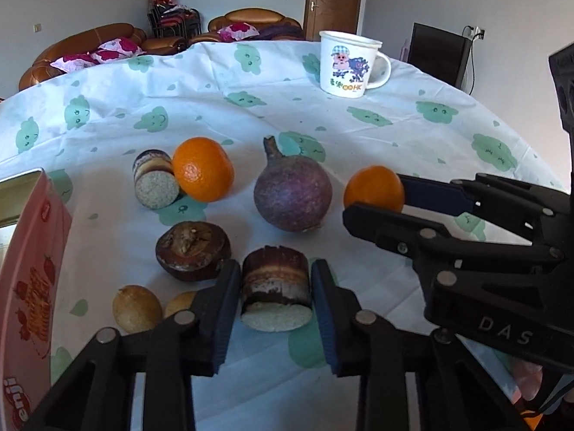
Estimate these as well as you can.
Q: After a quarter turn clockwise of the image, which of the white printed mug or the dark fruit located at (192, 251) lies closer to the left edge?
[a] the dark fruit
[b] the white printed mug
A: a
Q: If this were one lens of a stereo pair, which would show the larger disparity between left and right images: the dark fruit located at (192, 251) or the white printed mug?
[a] the white printed mug
[b] the dark fruit
A: b
Q: If this photo were flipped upside down, would the white printed mug appear above the purple fruit located at (293, 191)?
[a] yes
[b] no
A: b
Q: Which way should the wrist shift in the image, left or right, to go from hovering above the dark fruit located at (192, 251) to hovering above the purple fruit located at (293, 191)?
[a] right
[b] left
A: a
Q: Which side of the dark fruit located at (192, 251) is the midpoint between the dark fruit located at (192, 251) and the white printed mug, right or left?
[a] right
[b] left
A: a
